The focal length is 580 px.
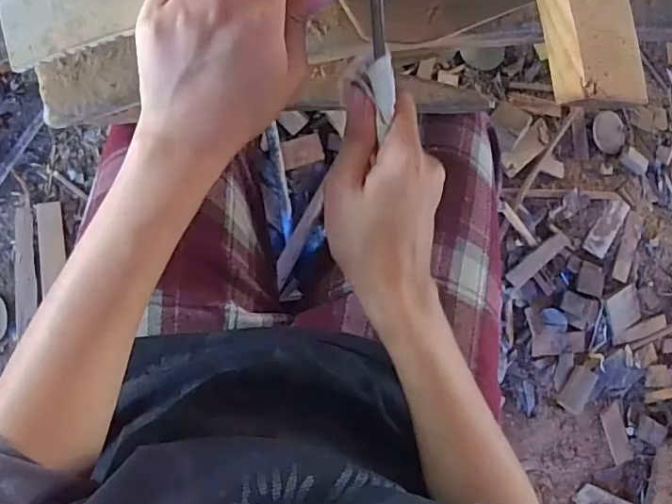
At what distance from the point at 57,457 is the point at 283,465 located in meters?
0.121

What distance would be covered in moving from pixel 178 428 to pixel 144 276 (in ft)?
0.356

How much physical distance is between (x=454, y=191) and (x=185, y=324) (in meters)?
0.268

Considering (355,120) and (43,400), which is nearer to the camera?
(43,400)

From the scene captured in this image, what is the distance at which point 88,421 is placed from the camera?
0.282 metres

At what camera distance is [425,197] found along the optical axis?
1.086 feet

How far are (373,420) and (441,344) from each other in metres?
0.086

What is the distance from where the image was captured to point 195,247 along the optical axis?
1.467 ft

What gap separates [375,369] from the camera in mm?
434

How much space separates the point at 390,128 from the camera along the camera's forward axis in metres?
0.323

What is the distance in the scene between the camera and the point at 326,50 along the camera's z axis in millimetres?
398

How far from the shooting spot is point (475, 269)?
0.493 meters

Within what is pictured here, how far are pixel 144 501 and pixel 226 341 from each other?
0.174 metres

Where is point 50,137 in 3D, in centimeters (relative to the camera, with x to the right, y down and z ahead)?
(-50.3, -22.6, 94.6)

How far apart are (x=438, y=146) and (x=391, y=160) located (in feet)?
0.789

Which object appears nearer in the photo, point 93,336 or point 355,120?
point 93,336

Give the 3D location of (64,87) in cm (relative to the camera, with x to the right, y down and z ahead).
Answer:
(-18.5, -12.4, 36.7)

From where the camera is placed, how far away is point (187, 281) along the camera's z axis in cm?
42.9

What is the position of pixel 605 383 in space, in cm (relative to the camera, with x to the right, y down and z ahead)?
(56.3, 24.3, 107.9)

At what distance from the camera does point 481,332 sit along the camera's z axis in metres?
0.481
